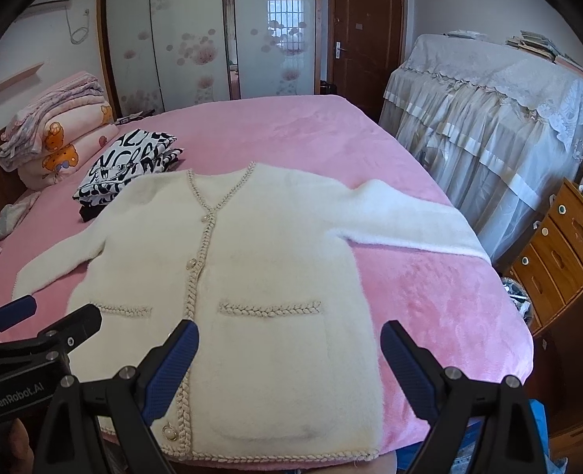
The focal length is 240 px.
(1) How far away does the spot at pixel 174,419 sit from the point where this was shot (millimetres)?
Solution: 207
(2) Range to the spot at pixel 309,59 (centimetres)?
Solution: 175.8
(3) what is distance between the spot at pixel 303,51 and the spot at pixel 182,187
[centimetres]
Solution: 195.7
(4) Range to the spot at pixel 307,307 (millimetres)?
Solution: 324
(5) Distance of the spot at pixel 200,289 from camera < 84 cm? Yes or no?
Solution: Yes.
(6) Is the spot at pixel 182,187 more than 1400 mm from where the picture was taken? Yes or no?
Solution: No.
